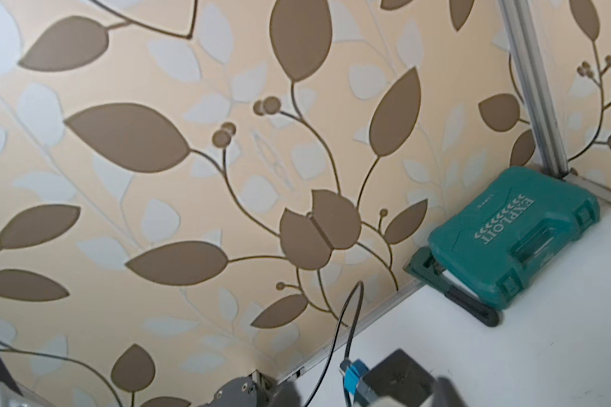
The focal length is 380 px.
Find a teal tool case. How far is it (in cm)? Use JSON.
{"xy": [531, 213], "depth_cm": 64.2}
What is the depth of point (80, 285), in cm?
60.1
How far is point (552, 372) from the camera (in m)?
0.493
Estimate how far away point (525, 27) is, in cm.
64.4
